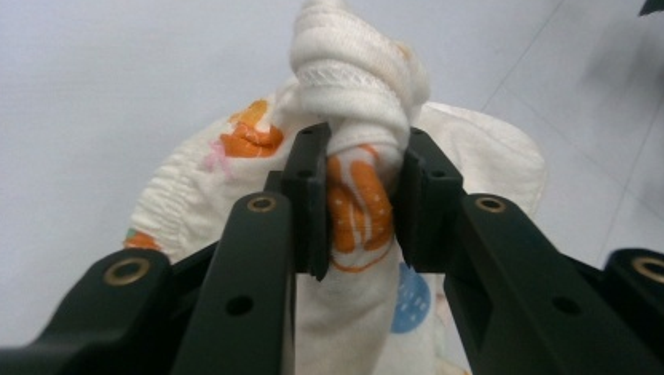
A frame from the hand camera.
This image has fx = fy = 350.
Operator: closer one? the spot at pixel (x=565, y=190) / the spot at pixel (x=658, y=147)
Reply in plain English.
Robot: The spot at pixel (x=565, y=190) is closer to the camera.
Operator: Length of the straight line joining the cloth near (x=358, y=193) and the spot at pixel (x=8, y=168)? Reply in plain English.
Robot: I get 126 millimetres.
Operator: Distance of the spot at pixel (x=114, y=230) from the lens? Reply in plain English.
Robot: Its depth is about 123 millimetres.
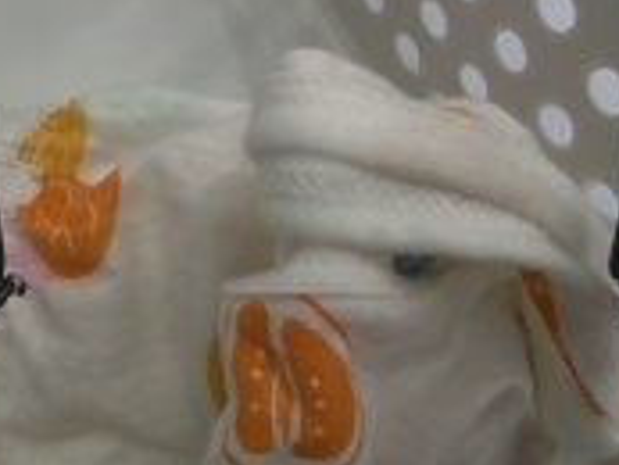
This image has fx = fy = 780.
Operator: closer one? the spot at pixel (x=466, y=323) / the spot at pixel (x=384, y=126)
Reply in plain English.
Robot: The spot at pixel (x=384, y=126) is closer to the camera.
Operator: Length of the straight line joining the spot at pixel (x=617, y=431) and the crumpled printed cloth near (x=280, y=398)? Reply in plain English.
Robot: I get 48 millimetres.
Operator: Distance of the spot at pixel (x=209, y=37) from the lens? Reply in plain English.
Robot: Its depth is about 181 millimetres.
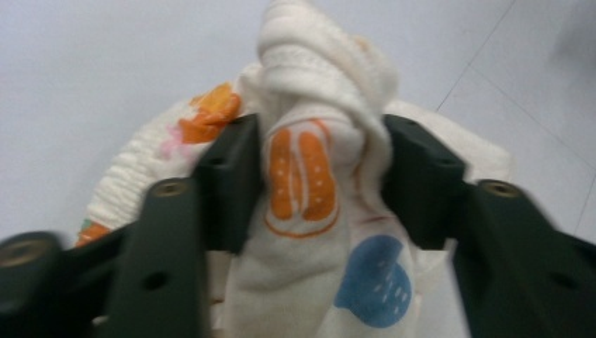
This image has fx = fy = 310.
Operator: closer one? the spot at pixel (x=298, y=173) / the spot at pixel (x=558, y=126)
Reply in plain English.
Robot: The spot at pixel (x=298, y=173) is closer to the camera.
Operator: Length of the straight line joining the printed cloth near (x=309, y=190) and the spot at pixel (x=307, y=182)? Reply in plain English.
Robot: I get 2 millimetres.
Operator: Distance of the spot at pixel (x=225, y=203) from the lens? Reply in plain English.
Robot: Its depth is about 72 millimetres.
